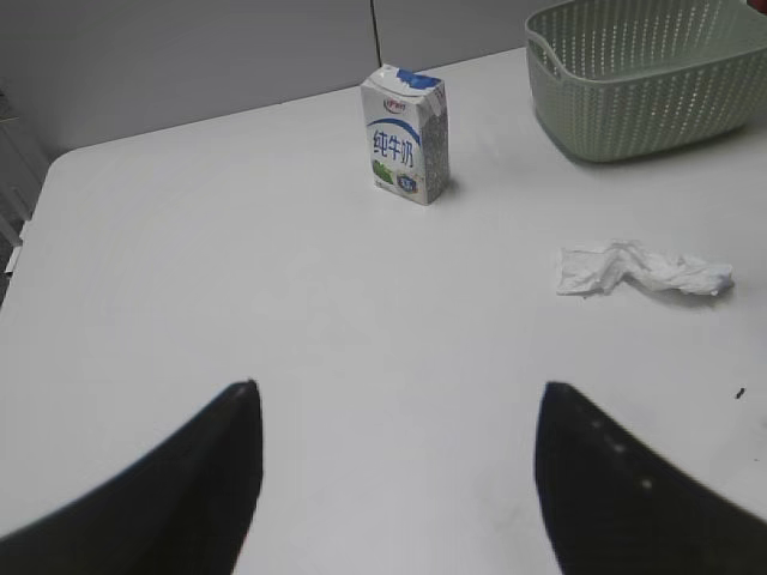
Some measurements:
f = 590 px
### Is the basket at [605, 98] within a radius of 80 centimetres around the gripper fingertips? Yes or no?
yes

